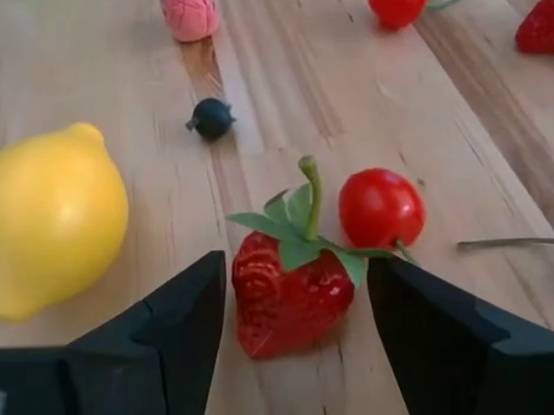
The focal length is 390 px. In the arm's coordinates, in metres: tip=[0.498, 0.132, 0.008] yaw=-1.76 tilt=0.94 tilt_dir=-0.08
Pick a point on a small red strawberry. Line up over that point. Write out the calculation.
Small red strawberry: at (288, 297)
Where the gripper would land: (303, 266)
Offset right in the picture ≈ -0.004 m
Offset up in the picture ≈ -0.011 m
Picture right, in the arm's axes = (cos(yaw), sin(yaw)) = (cos(-1.76), sin(-1.76)) = (-0.188, -0.982)
Picture up, in the arm's axes = (-sin(yaw), cos(yaw)) = (0.982, -0.188)
Move = offset right × picture right + offset up × picture up = -0.004 × (-0.188, -0.982) + (-0.011) × (0.982, -0.188) = (-0.010, 0.006) m
Goal = tip + move = (0.498, 0.132) + (-0.010, 0.006) = (0.488, 0.138) m
Length of the move = √((-0.010)² + 0.006²) = 0.012 m
Lined up before the move (within 0.02 m)? 0.012 < 0.02, so yes
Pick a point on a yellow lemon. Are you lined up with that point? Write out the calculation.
Yellow lemon: at (39, 218)
Where the gripper would land: (303, 266)
Offset right in the picture ≈ -0.065 m
Offset up in the picture ≈ 0.006 m
Picture right, in the arm's axes = (cos(yaw), sin(yaw)) = (cos(-1.76), sin(-1.76)) = (-0.188, -0.982)
Picture up, in the arm's axes = (-sin(yaw), cos(yaw)) = (0.982, -0.188)
Move = offset right × picture right + offset up × picture up = -0.065 × (-0.188, -0.982) + 0.006 × (0.982, -0.188) = (0.018, 0.063) m
Goal = tip + move = (0.498, 0.132) + (0.018, 0.063) = (0.516, 0.195) m
Length of the move = √(0.018² + 0.063²) = 0.066 m
Lined up (within 0.02 m)? 0.066 ≥ 0.02, so no
